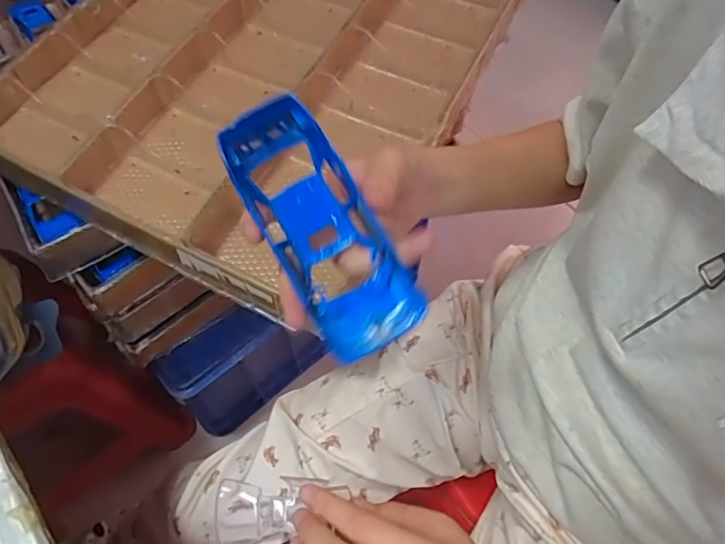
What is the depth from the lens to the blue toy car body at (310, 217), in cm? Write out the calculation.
Edge pixels: (251, 109), (388, 344)
Actual size across the line of sight ≈ 13.8 cm
Size in the image = sqrt((388 - 251)^2 + (344 - 109)^2) = 272 px
Focal length ≈ 500 px
Depth = focal length * actual size / size in the image = 500 * 13.8 / 272 = 25.4 cm
